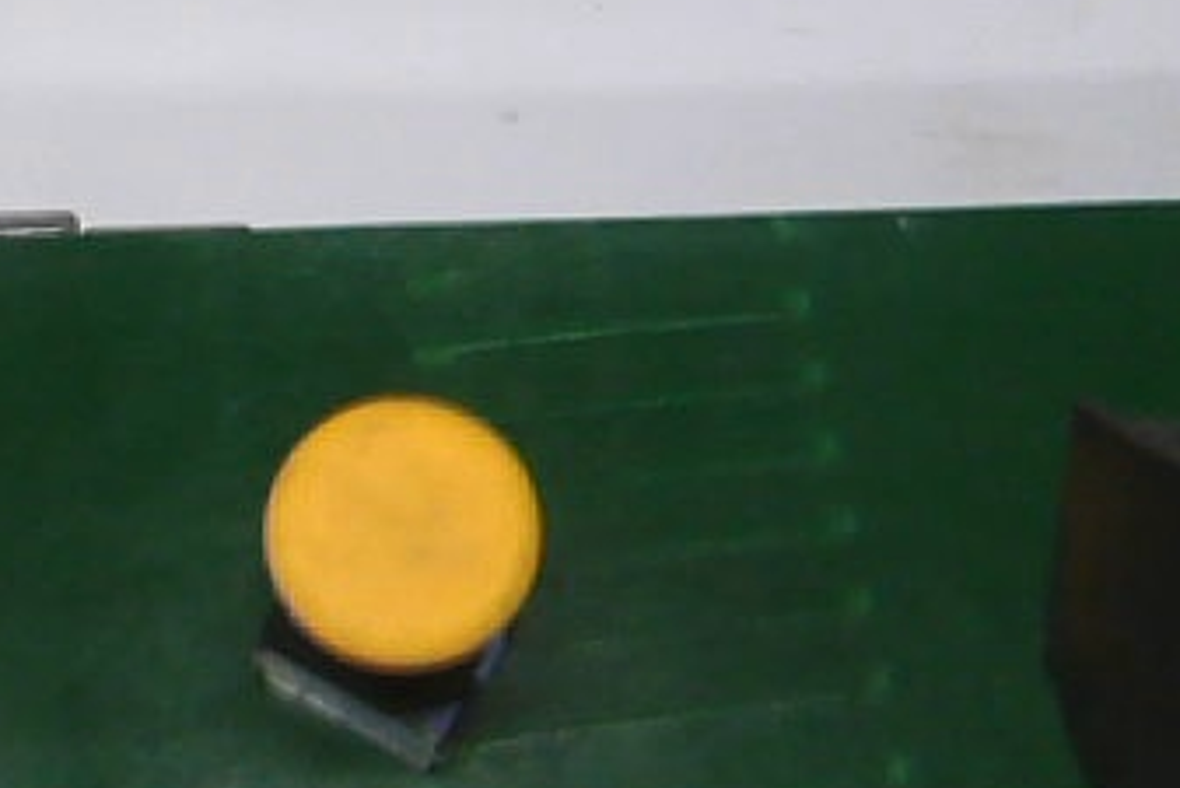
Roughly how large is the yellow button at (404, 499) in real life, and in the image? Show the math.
Physical size ≈ 4.0 cm
Edge pixels: (404, 397), (404, 670)
Apparent size = 670 - 397 = 273 px
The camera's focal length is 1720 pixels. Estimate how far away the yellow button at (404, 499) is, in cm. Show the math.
Distance = focal length · physical size / apparent size = 1720 · 4.0 / 273 = 25.2 cm
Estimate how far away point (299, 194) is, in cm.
42.0
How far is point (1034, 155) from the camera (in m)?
0.447
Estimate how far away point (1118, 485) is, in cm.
10.6
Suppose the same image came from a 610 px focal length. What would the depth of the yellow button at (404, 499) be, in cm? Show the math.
Distance = focal length · physical size / apparent size = 610 · 4.0 / 273 = 8.9 cm
